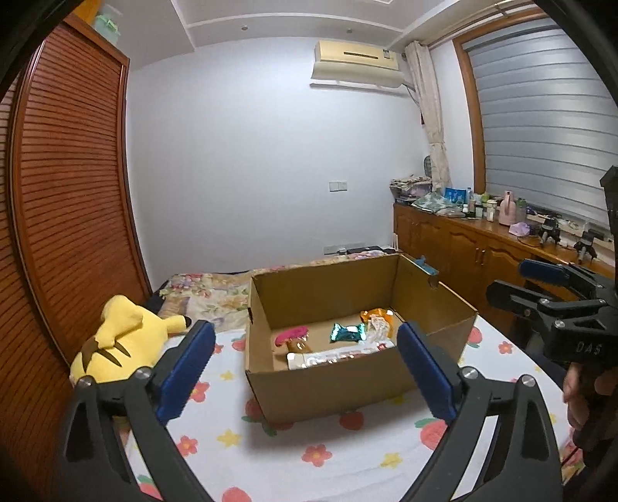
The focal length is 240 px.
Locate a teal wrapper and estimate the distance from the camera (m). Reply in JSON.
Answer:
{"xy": [348, 333], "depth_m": 0.417}

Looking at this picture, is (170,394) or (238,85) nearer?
(170,394)

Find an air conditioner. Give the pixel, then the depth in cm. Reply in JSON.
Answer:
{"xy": [359, 64], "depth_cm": 156.3}

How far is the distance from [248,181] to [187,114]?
2.893 feet

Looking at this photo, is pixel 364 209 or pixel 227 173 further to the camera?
pixel 364 209

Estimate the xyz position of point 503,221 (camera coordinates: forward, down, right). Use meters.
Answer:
(1.212, -0.244, 1.357)

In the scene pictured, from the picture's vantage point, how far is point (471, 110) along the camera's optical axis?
131.8cm

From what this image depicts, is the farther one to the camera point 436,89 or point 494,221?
point 436,89

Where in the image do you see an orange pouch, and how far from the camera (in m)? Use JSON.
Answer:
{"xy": [377, 317], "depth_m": 0.448}

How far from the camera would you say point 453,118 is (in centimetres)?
156.0

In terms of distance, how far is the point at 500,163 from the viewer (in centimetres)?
129.6

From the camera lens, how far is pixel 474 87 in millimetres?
1211

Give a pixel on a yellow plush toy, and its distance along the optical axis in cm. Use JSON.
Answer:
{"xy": [120, 340], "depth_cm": 47.6}

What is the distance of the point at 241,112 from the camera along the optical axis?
173.2cm

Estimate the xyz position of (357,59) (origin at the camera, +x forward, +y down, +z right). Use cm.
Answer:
(154.0, -176.2, 45.5)

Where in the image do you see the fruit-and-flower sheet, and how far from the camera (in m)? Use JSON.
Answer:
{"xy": [309, 456], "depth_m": 0.213}

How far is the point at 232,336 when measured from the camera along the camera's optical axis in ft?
1.470

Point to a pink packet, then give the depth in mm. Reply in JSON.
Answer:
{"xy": [292, 334], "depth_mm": 394}

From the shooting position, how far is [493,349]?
318 mm

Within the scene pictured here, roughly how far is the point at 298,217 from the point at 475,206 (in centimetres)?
154.7

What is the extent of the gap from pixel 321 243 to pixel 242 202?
83.0 cm

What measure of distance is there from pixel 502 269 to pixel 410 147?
1.599 m

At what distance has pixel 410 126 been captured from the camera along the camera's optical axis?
2.032m
